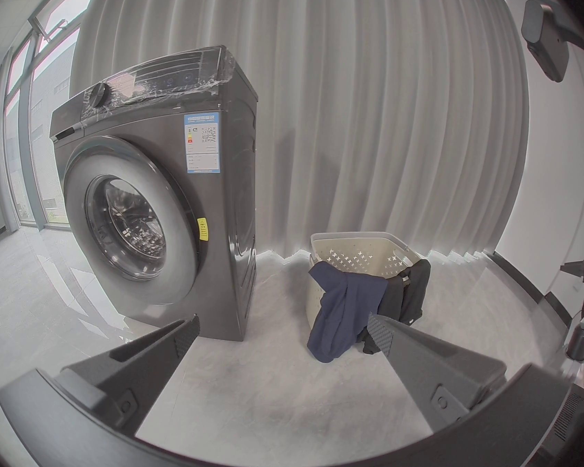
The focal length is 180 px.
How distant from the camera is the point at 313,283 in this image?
0.630 m

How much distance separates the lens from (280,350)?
59.5cm

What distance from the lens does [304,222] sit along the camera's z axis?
105.9 cm

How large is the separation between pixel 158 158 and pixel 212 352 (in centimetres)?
64.2

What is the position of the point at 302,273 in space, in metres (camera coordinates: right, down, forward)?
(0.062, 0.224, 0.995)

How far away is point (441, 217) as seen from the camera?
3.354 ft

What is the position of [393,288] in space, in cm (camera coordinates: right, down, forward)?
(30.4, 16.4, 48.8)

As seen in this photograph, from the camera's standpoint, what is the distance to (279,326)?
27.19 inches

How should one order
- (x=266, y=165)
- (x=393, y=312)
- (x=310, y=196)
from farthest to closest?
(x=310, y=196) → (x=266, y=165) → (x=393, y=312)

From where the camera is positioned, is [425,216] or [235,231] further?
[425,216]

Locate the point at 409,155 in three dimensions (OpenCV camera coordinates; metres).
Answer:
(0.635, -0.411, 0.821)

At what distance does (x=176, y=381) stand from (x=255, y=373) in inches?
10.75

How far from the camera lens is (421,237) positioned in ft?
3.768

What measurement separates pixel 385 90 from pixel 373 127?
19.3 centimetres

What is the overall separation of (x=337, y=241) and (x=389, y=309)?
0.310m

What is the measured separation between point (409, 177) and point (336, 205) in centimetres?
46.5

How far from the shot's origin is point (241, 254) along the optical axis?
20.03 inches

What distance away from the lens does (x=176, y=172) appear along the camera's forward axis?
302 mm

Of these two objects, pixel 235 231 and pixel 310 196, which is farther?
pixel 310 196

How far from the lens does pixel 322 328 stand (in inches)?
19.18

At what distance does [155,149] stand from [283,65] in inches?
29.18

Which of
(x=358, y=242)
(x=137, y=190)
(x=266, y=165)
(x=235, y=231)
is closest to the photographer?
(x=137, y=190)
